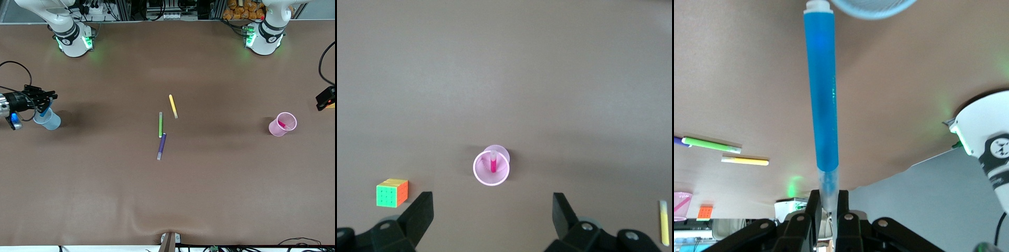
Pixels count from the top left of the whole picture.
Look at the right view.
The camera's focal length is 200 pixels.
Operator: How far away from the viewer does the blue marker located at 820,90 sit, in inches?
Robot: About 3.9in.
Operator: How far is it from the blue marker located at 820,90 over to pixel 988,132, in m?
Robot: About 0.438m.
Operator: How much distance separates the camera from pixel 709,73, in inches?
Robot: About 12.7in.
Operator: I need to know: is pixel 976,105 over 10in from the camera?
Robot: Yep.
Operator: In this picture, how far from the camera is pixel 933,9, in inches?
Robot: About 10.3in.
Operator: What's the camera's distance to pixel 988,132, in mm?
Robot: About 409mm.
